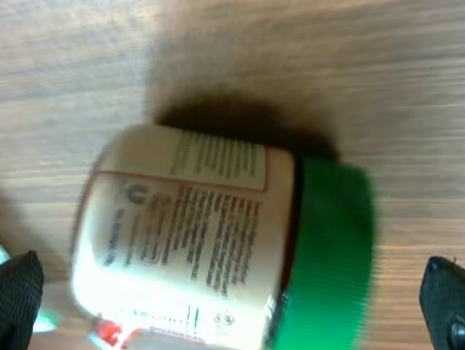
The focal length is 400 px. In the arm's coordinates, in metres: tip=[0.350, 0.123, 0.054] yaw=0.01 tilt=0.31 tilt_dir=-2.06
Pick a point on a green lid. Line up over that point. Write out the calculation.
Green lid: pixel (325, 303)
Spot straight below the gripper: (245, 189)
Gap right in the image ≈ 0.026 m
Gap up in the image ≈ -0.020 m
Image right, in the arm's axes = (cos(yaw), sin(yaw)) = (cos(0.01), sin(0.01)) = (1.000, 0.010)
Image up, in the arm's axes = (-sin(yaw), cos(yaw)) = (-0.010, 1.000)
Move = gap right × image right + gap up × image up = 0.026 × (1.000, 0.010) + (-0.020) × (-0.010, 1.000) = (0.026, -0.020) m
New position = tip + move = (0.350, 0.123) + (0.026, -0.020) = (0.376, 0.103) m
Length of the move = √(0.026² + (-0.020)²) = 0.033 m
Lined up already (within 0.02 m)? 0.033 ≥ 0.02, so no
